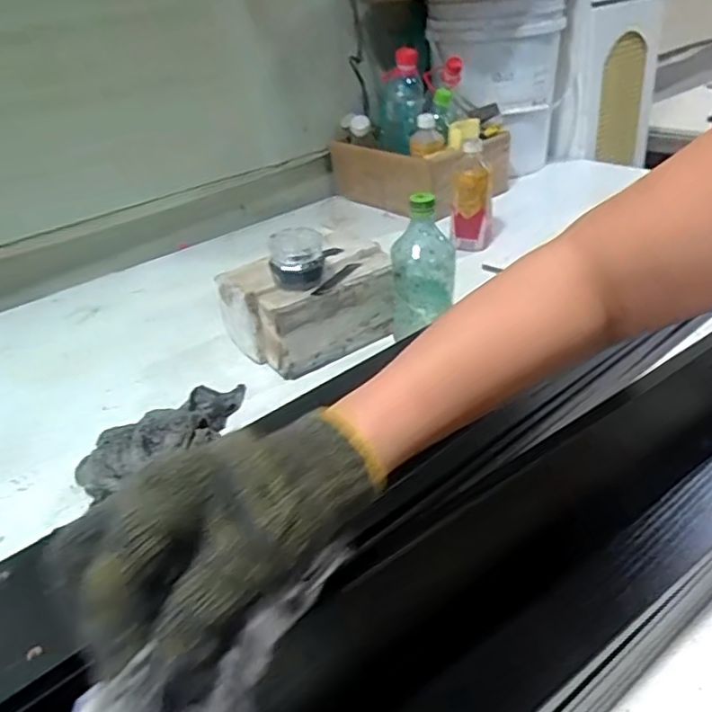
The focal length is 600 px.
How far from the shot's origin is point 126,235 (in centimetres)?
115.1

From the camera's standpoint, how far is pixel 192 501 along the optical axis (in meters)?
0.231

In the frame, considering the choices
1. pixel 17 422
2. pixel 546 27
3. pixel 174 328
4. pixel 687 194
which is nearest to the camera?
pixel 687 194

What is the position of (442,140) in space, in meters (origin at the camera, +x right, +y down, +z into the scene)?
(0.172, -0.426, 1.179)

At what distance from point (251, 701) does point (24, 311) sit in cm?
101.1

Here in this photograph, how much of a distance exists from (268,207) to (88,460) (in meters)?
0.907

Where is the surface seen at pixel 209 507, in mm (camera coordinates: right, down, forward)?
(-57, 59, 231)

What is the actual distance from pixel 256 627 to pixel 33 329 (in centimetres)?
89.5

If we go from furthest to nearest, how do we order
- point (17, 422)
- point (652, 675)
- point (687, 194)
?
point (17, 422) > point (652, 675) > point (687, 194)

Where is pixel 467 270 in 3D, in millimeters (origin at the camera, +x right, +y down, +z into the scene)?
(202, -155, 1073)

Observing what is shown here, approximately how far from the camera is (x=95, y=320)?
97.6 cm

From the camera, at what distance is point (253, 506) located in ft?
0.768

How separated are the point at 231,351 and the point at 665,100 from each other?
7.410ft

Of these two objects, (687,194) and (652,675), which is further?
(652,675)

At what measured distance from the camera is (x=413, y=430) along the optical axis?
290 mm

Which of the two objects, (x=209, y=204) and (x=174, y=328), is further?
(x=209, y=204)

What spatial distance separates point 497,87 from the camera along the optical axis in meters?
1.253

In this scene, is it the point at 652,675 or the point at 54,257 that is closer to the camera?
the point at 652,675

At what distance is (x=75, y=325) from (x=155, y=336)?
6.04 inches

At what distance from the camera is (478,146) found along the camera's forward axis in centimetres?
98.3

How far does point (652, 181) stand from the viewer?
321 millimetres

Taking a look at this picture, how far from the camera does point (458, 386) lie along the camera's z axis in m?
0.306

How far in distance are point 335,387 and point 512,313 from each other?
0.228 m
